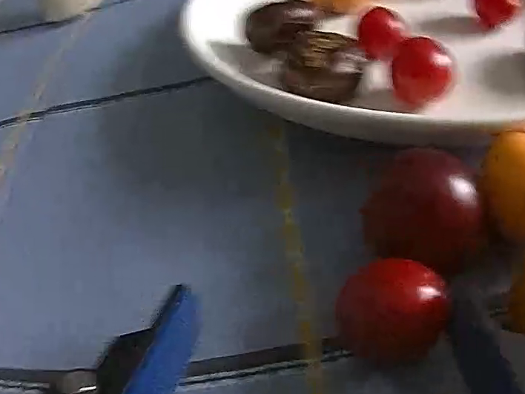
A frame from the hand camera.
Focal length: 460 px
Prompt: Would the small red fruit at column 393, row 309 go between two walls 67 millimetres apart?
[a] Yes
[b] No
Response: [a] Yes

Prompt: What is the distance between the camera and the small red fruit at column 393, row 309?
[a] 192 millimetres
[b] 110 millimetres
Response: [b] 110 millimetres

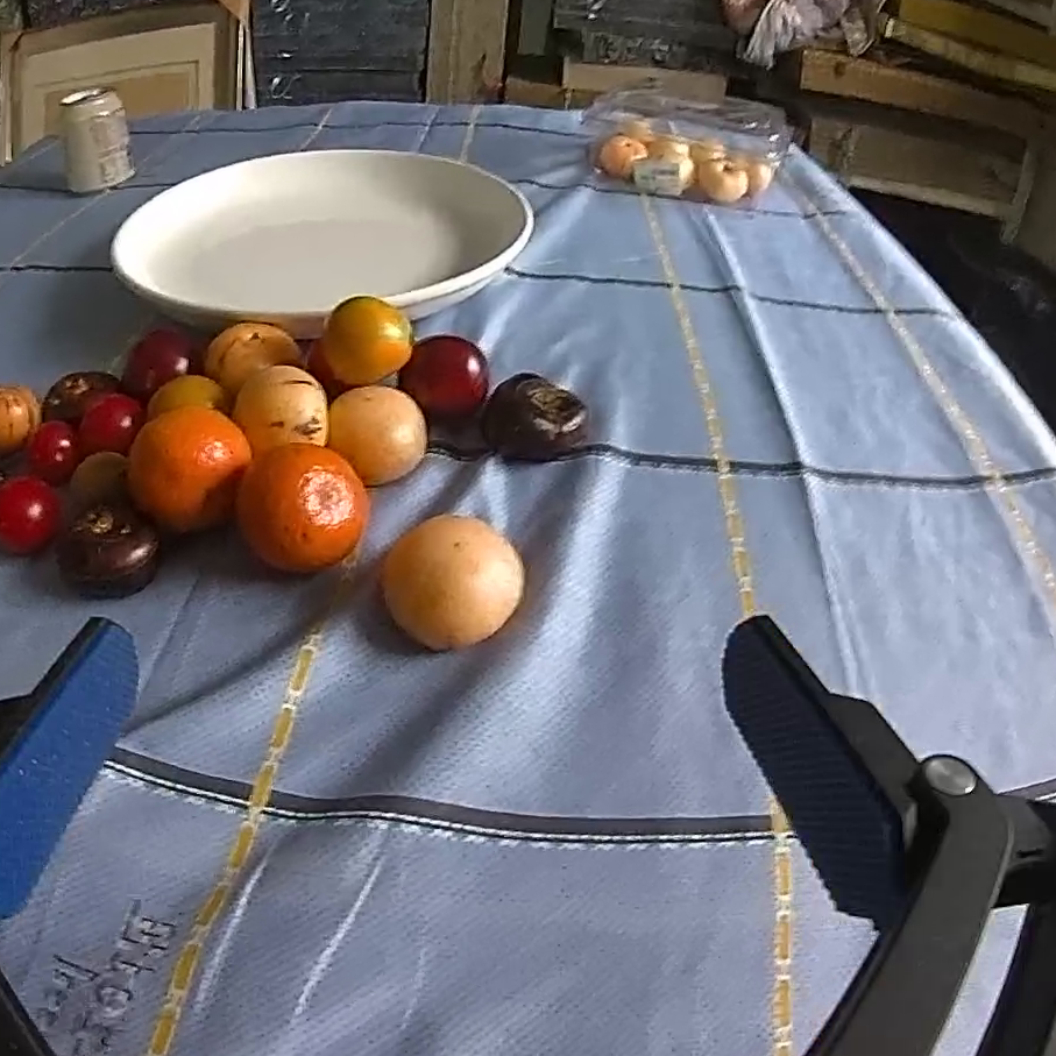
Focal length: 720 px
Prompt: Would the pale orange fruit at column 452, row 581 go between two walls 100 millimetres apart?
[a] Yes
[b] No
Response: [a] Yes

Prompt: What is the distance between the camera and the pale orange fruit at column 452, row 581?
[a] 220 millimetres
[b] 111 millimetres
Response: [a] 220 millimetres

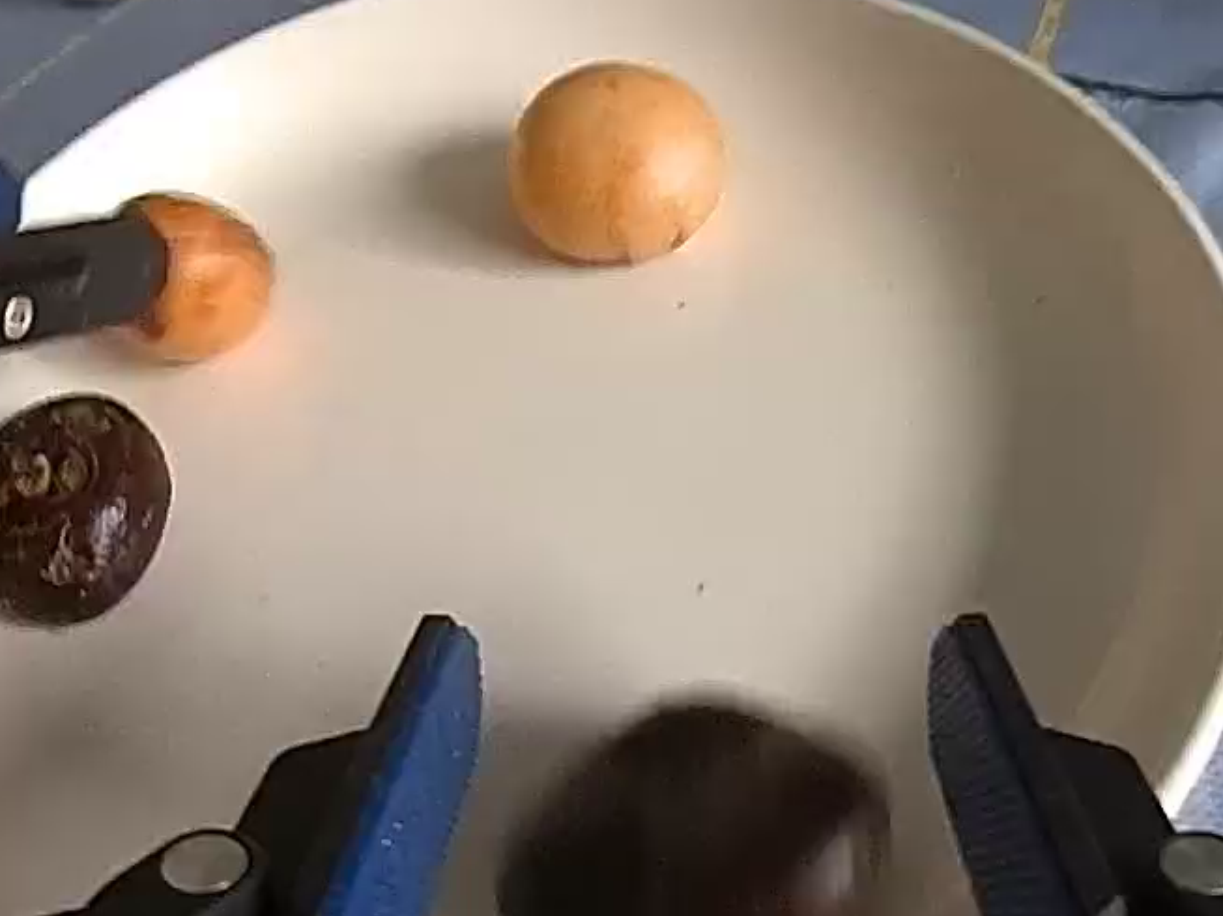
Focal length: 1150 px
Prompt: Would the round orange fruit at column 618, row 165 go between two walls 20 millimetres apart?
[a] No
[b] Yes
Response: [a] No

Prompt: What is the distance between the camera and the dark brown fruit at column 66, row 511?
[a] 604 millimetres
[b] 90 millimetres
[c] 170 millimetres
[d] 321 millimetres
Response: [c] 170 millimetres

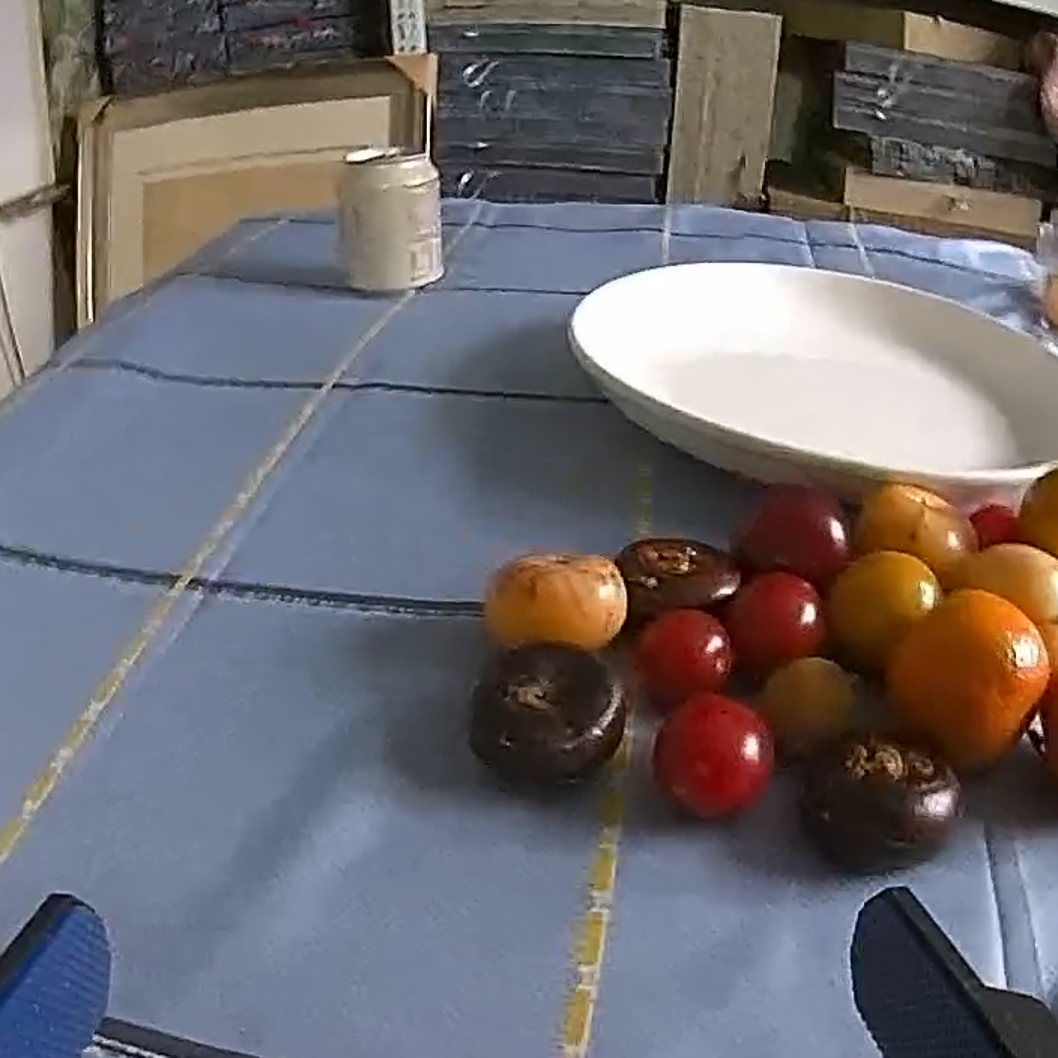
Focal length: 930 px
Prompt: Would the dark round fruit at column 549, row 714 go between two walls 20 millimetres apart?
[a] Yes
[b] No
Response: [b] No

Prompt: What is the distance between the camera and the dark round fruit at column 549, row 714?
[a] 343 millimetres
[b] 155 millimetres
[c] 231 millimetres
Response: [c] 231 millimetres

